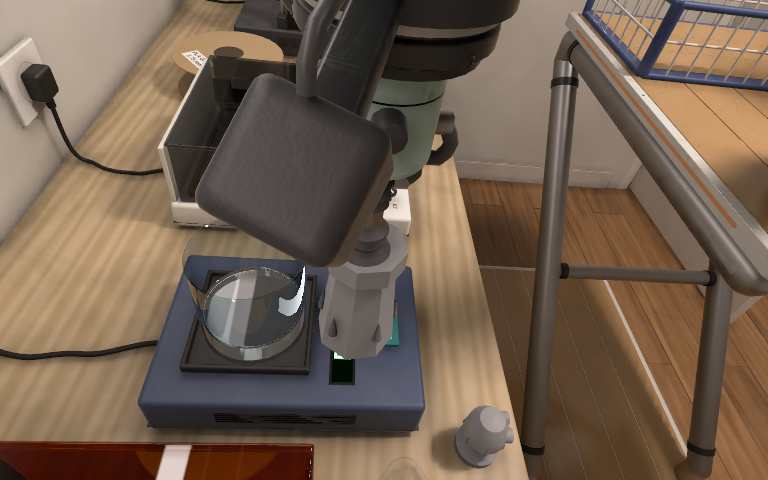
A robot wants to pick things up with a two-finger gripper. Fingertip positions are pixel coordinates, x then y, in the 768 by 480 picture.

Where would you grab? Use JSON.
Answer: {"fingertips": [[454, 406], [518, 465]]}

